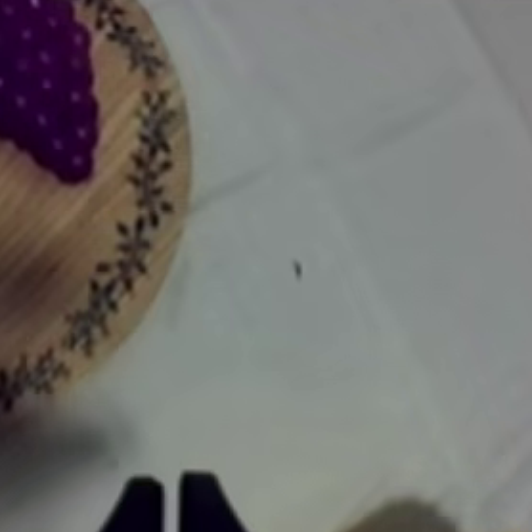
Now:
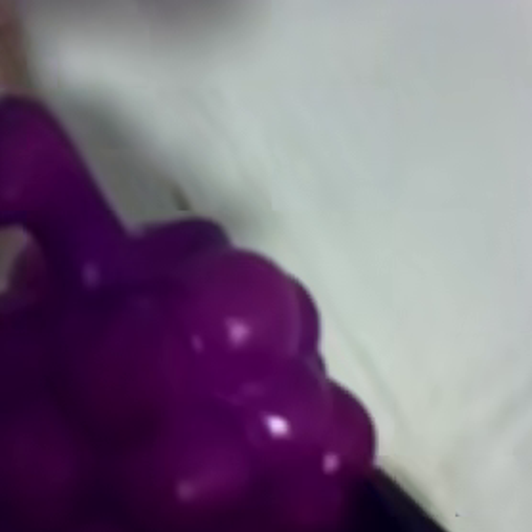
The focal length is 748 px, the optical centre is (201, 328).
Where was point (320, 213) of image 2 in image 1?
[390, 292]
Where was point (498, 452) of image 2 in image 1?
[517, 501]
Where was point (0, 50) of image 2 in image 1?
[182, 132]
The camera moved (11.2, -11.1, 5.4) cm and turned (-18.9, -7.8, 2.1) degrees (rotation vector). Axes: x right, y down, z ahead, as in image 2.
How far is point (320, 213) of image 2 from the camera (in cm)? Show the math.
Match in image 1: (390, 292)
Lens distortion: small
Corrected for the turn = (390, 292) rotated by (18.9, 7.8, -2.1) degrees = (517, 12)
Shift in y = 12 - 213 = -201 px
Pixels from centre = 12 - 328 = -316 px
Depth = (focal length * move down - pixels from centre * move ahead) / shift = (748 * (-11.1) - (-316) * 5.4) / (-201) = (-8302.8 - (-1706.4)) / (-201) = -6596.4 / (-201) = 32.8 cm
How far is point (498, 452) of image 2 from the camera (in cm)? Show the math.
Match in image 1: (517, 501)
Lens distortion: too large to triangulate
Estimated depth ≈ 38.5 cm
